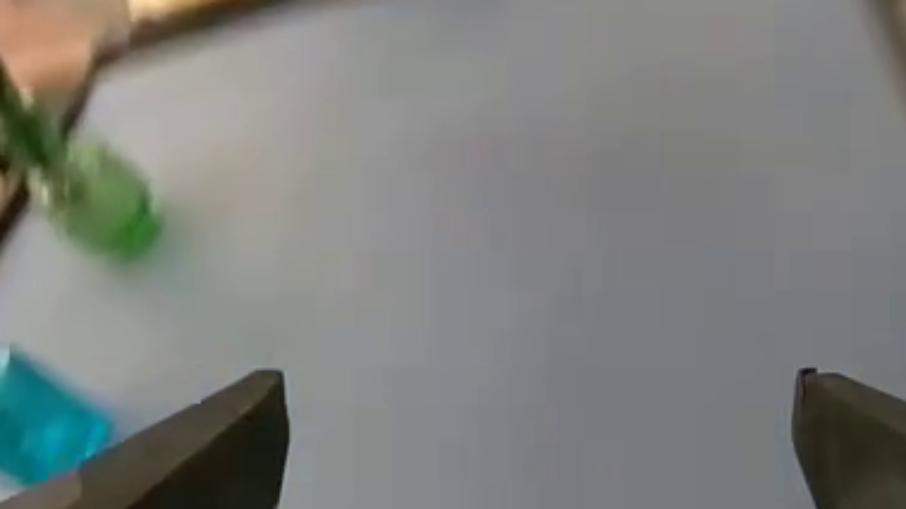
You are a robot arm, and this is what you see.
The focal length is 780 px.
<question>What's the green vase at (94, 197)'s width? No need to be exact. Tell me briefly.</question>
<answer>The physical width of the green vase at (94, 197) comes out to 0.08 m.</answer>
<question>how far away is the green vase at (94, 197) from the camera in this shot
No need to be exact. Tell me briefly.</question>
<answer>Along the camera's viewing axis, the green vase at (94, 197) is 0.56 m out.</answer>
